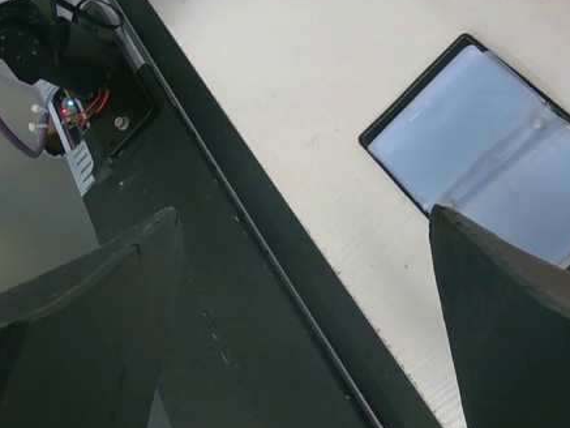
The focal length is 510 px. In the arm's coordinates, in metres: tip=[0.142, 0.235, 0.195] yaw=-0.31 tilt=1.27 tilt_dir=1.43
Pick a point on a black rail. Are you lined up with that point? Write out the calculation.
Black rail: pixel (219, 268)
Going straight down, the gripper lands at: (459, 277)
Gap right in the picture ≈ -0.181 m
Gap up in the picture ≈ 0.017 m
Picture right, in the arm's axes = (cos(yaw), sin(yaw)) = (cos(-0.31), sin(-0.31)) = (0.952, -0.305)
Picture up, in the arm's axes = (-sin(yaw), cos(yaw)) = (0.305, 0.952)
Move = gap right · picture right + gap up · picture up = -0.181 · (0.952, -0.305) + 0.017 · (0.305, 0.952) = (-0.167, 0.071) m
Goal = tip + move = (0.142, 0.235) + (-0.167, 0.071) = (-0.025, 0.306) m
Length of the move = √((-0.167)² + 0.071²) = 0.181 m
Lined up (within 0.02 m)? 0.181 ≥ 0.02, so no
